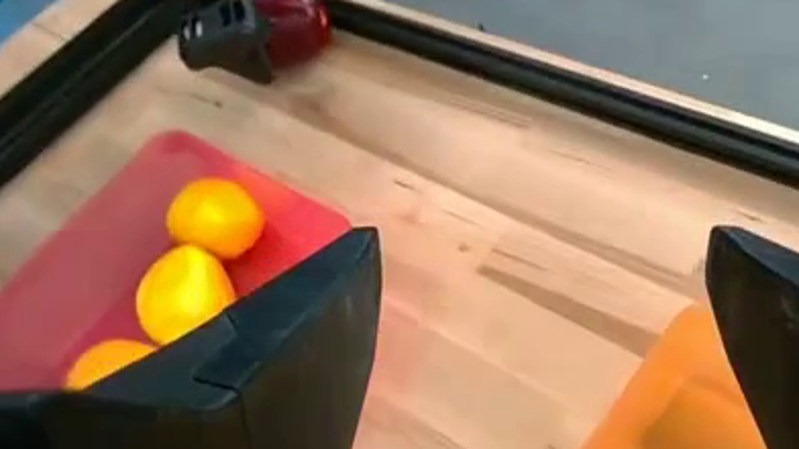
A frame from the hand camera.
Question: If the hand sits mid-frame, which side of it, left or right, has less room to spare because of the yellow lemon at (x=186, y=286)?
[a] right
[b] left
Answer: b

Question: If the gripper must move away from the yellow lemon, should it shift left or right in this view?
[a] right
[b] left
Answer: a

